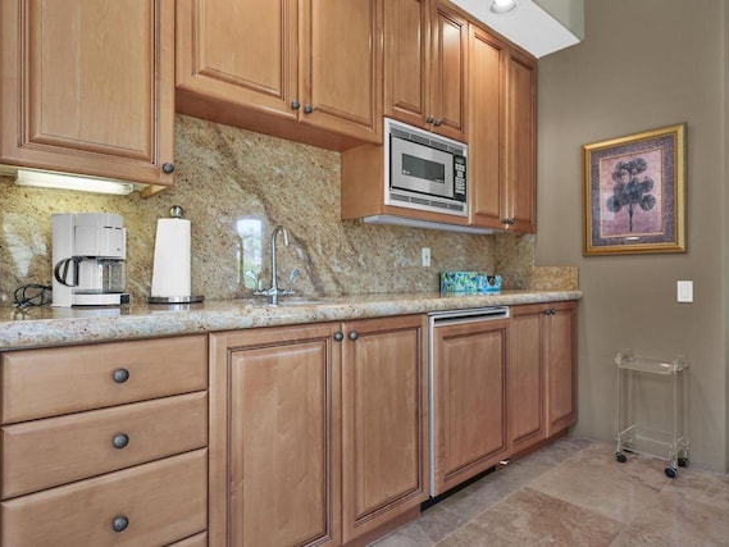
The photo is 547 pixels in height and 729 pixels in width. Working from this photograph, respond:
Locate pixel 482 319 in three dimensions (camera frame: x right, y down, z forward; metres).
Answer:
(0.57, 0.22, 2.20)

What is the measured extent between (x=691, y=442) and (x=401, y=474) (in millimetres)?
1783

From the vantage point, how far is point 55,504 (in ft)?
3.52

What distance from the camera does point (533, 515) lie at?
1.98m

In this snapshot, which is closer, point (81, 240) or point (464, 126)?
point (81, 240)

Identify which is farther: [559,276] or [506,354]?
[559,276]

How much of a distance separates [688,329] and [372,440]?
1970mm

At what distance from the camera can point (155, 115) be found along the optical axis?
1.51 m

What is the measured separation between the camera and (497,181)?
2859 mm

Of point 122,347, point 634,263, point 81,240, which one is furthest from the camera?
point 634,263

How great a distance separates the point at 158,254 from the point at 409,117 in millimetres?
1367

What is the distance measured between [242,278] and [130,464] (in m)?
1.03

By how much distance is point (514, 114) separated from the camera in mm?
2969

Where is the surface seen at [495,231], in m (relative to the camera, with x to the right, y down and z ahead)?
(0.89, -0.29, 3.07)

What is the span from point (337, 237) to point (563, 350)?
1577 mm

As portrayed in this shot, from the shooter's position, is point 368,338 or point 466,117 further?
point 466,117

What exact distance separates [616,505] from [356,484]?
4.18 feet

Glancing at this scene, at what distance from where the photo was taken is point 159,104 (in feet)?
4.98

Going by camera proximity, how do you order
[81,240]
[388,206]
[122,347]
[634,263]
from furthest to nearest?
[634,263] > [388,206] > [81,240] > [122,347]

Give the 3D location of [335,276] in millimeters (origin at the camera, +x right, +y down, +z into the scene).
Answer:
(-157, 14, 2469)

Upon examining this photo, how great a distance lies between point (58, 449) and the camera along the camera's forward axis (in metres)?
1.08

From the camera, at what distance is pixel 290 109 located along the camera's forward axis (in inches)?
74.0

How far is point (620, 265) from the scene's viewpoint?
109 inches
